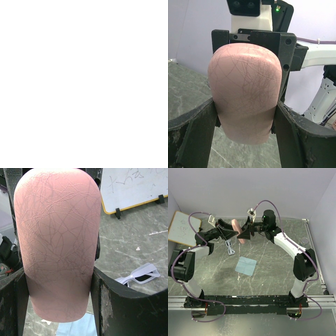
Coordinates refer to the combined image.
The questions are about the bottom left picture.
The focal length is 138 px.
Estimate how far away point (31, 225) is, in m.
0.09
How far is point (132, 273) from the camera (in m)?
0.39
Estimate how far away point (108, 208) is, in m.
0.53
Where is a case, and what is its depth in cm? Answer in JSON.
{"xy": [57, 238], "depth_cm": 9.5}
